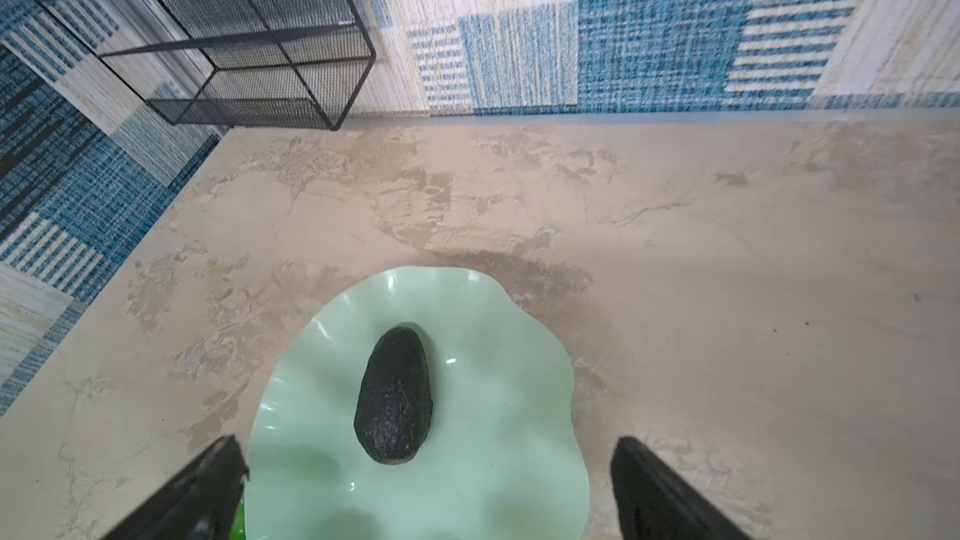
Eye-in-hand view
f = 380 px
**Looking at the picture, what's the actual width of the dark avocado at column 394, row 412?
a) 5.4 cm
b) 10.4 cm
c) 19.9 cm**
a) 5.4 cm

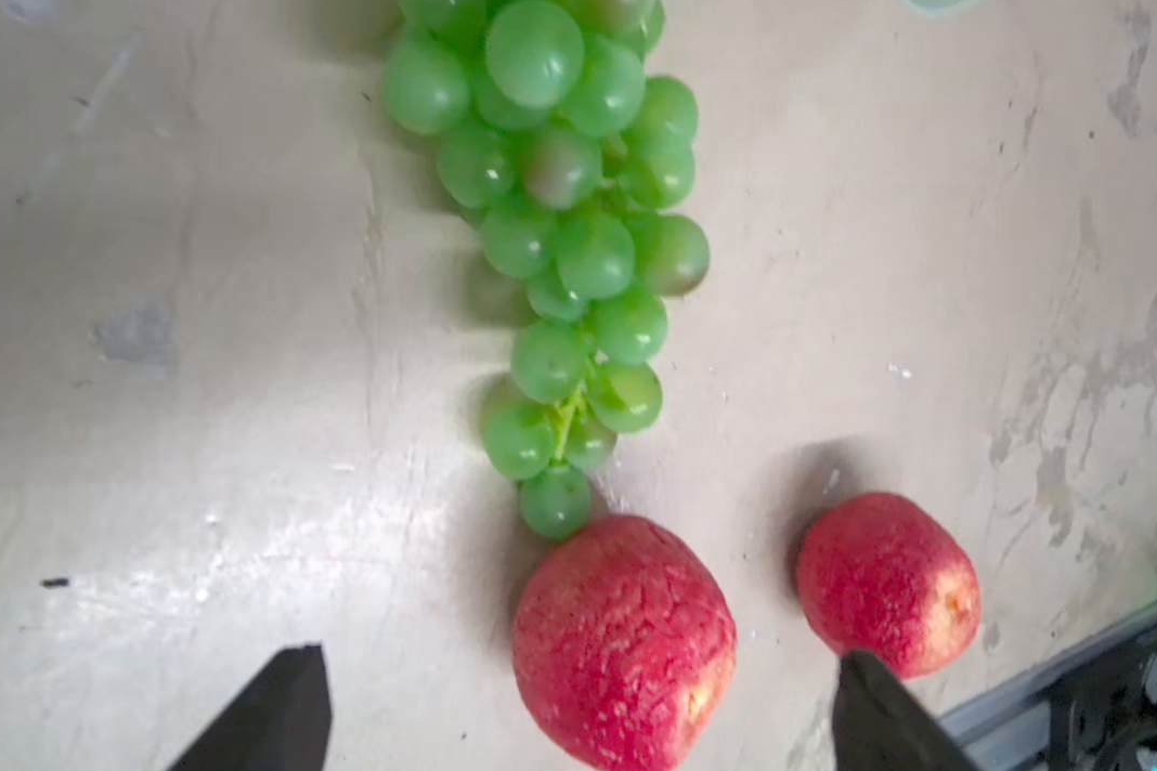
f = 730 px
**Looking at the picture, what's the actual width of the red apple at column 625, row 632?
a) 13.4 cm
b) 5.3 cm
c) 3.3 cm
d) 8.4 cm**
b) 5.3 cm

